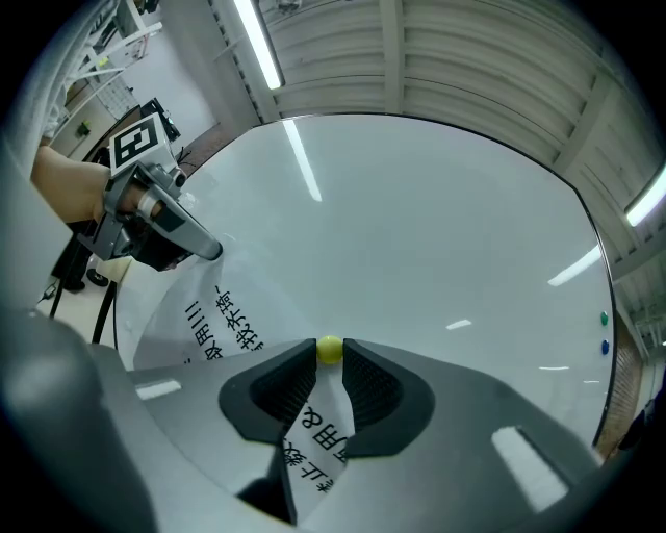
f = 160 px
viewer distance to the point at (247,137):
44.0 cm
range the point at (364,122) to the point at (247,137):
43.5 cm
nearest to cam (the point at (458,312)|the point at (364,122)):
the point at (458,312)
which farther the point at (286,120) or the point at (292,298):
the point at (286,120)
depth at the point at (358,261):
13.3 cm
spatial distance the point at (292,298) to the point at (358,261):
6.4 cm
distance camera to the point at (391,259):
12.8 cm
